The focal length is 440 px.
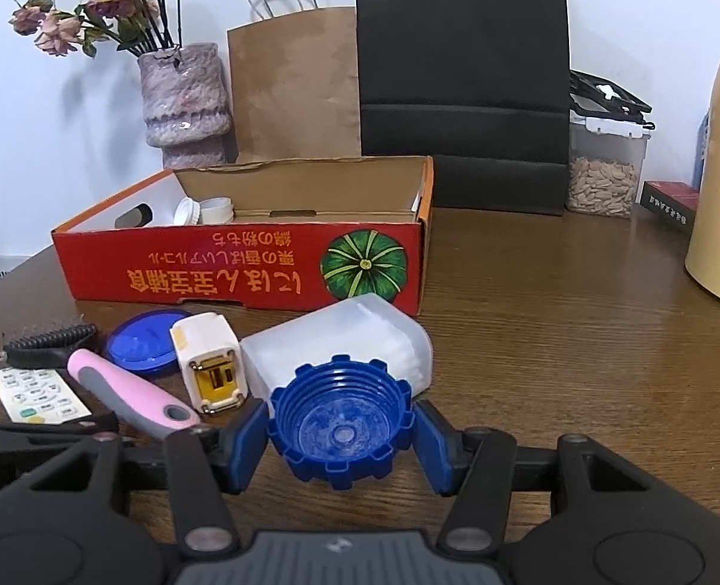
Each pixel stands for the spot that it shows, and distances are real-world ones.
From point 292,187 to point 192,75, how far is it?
0.783 ft

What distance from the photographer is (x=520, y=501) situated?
0.546 ft

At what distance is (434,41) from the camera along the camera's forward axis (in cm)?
45.2

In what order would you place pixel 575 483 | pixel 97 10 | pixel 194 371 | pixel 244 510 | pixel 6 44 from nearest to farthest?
pixel 575 483 < pixel 244 510 < pixel 194 371 < pixel 97 10 < pixel 6 44

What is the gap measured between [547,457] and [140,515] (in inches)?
6.55

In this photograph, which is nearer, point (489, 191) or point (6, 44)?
point (489, 191)

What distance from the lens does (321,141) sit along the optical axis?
1.870 feet

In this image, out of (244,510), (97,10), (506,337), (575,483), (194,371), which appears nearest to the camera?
(575,483)

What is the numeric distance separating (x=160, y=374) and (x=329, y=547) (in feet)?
0.788

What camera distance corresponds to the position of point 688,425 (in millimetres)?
193

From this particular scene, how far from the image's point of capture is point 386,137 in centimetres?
51.6

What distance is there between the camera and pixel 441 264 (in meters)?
0.388

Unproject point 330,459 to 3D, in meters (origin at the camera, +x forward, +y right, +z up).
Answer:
(0.118, -0.008, -0.047)

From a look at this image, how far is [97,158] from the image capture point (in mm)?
760

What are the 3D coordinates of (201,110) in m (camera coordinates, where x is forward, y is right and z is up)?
(0.563, -0.222, 0.261)

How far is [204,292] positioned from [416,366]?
0.189 metres

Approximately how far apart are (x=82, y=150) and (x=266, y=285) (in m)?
0.735

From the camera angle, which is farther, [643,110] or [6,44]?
[6,44]

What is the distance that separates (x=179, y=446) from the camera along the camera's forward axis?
8.5cm

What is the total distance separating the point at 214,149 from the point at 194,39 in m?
0.212

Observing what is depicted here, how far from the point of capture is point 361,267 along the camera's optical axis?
0.295 meters

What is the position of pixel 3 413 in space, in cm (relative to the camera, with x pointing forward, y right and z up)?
(22.1, -24.3, -8.1)

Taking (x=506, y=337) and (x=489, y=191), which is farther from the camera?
(x=489, y=191)
